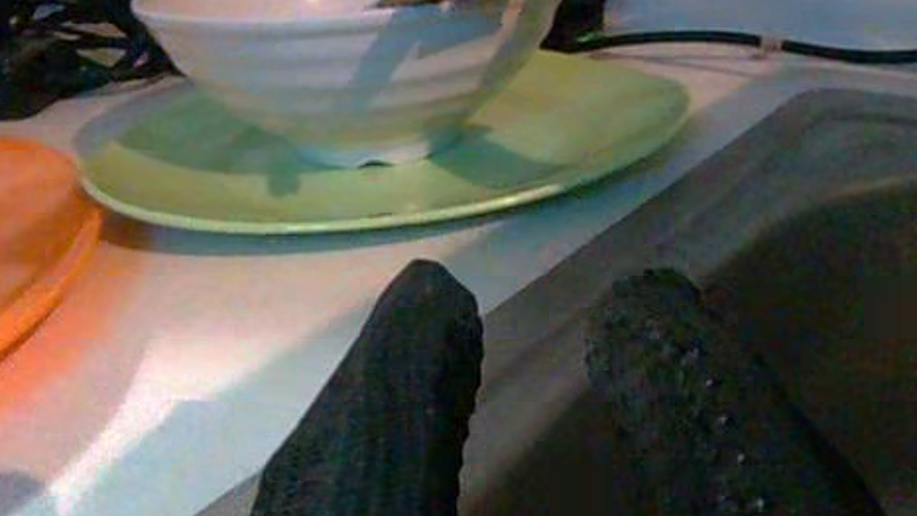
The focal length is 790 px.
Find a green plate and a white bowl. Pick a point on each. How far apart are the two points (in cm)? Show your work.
Green plate: pixel (575, 117), depth ≈ 31.8 cm
White bowl: pixel (365, 85), depth ≈ 25.0 cm
Difference in the image plane ≈ 7.5 cm
Depth difference = 31.8 - 25.0 = 6.8 cm
Total distance = √(difference in the image plane² + depth difference²) = √(7.5² + 6.8²) = 10.1 cm
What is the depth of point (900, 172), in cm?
27.9
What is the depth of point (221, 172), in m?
0.296
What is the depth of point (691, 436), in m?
0.071
